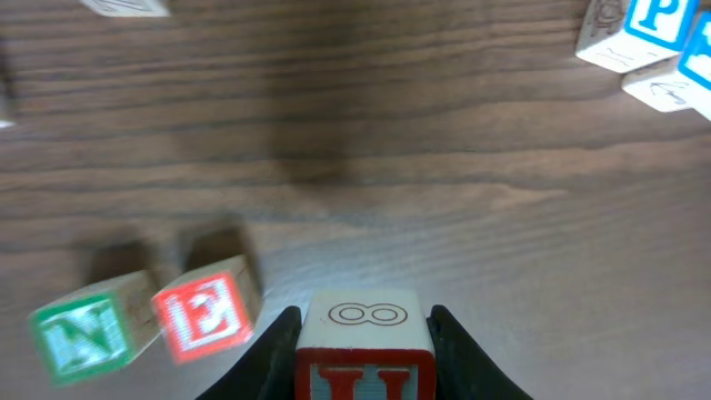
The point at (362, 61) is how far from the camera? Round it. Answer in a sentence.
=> The distance between the camera and the point at (362, 61) comes out to 17 centimetres.
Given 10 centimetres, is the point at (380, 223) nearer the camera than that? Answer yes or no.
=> No
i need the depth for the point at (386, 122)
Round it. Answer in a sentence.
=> The depth of the point at (386, 122) is 17 centimetres.
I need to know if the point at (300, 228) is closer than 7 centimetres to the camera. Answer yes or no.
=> No
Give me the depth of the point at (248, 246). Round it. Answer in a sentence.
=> The distance between the lens and the point at (248, 246) is 17 centimetres.
